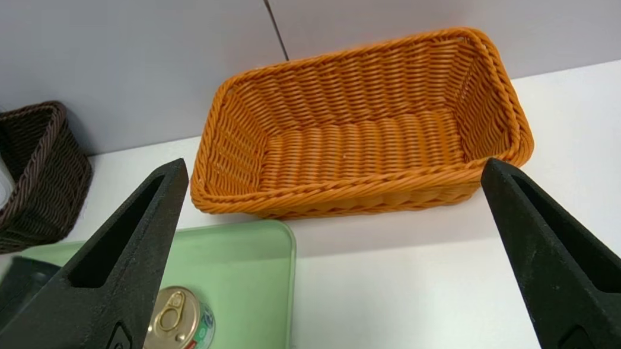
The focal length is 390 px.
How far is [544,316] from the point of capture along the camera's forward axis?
0.081m

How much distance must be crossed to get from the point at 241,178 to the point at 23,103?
1.116ft

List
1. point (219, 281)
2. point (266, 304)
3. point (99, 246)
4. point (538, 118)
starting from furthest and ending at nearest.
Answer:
point (538, 118), point (219, 281), point (266, 304), point (99, 246)

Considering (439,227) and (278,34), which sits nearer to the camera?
(439,227)

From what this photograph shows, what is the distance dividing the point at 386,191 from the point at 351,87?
0.181 metres

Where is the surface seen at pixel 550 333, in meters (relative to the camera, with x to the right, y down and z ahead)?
(0.050, 0.033, 0.079)

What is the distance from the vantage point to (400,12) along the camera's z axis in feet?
1.335

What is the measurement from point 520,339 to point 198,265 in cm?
30.5

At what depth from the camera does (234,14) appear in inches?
16.19

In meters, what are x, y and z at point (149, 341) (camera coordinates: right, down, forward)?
(-0.143, 0.148, 0.331)

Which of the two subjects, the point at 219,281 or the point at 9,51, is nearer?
the point at 219,281

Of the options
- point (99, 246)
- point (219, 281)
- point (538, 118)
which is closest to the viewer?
point (99, 246)

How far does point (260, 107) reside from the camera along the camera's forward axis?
0.478m

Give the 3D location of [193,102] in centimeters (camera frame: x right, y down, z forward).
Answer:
(-15.4, -9.5, 50.7)

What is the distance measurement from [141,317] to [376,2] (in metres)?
0.392

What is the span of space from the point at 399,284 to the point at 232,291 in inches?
6.43

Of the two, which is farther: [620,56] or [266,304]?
[620,56]

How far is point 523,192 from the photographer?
96 millimetres

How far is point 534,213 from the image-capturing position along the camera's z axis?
0.088 m

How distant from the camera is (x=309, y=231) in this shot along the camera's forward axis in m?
0.409

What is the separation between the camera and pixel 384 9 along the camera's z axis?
1.325 feet

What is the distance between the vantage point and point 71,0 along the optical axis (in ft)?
1.319

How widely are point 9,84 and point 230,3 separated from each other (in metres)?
0.325
